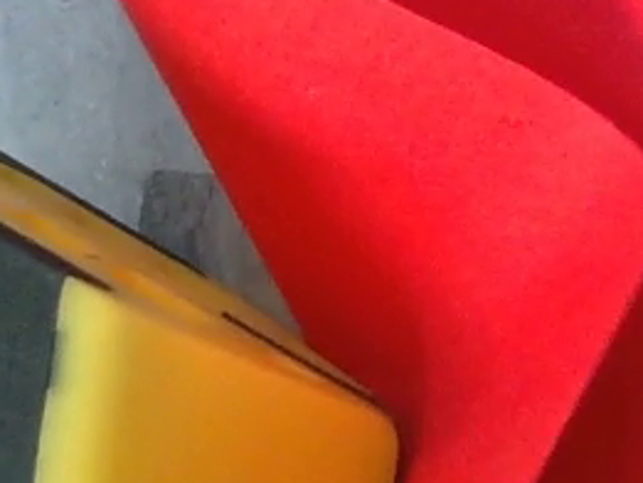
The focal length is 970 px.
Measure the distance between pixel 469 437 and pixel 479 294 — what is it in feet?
0.04

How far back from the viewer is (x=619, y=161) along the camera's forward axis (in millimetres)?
81

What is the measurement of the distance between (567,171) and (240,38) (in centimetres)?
4.0

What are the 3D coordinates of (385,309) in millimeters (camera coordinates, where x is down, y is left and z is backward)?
(7, -6, -97)

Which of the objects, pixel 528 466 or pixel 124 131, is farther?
pixel 124 131

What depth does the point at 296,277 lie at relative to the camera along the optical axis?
10.8cm

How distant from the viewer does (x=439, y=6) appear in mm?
99

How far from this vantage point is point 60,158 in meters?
0.16

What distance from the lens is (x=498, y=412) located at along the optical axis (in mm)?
83

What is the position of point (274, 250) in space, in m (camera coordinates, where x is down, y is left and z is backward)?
(0.001, 0.005, -0.110)

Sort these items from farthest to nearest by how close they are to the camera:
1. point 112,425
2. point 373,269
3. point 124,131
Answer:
point 124,131, point 373,269, point 112,425

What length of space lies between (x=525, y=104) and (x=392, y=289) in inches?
0.87

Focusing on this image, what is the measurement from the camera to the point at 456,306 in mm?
90

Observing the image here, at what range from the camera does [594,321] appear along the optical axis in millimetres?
78

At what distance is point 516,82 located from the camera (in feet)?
0.29

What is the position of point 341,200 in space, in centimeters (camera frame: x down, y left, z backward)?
(-0.4, -0.2, -9.9)

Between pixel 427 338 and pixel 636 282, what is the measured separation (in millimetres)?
23

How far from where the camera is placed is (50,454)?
74 mm

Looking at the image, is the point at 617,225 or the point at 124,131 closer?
the point at 617,225

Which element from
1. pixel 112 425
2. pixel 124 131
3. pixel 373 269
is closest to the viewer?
pixel 112 425

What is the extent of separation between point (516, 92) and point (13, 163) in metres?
0.07

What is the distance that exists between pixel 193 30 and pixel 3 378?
51 millimetres
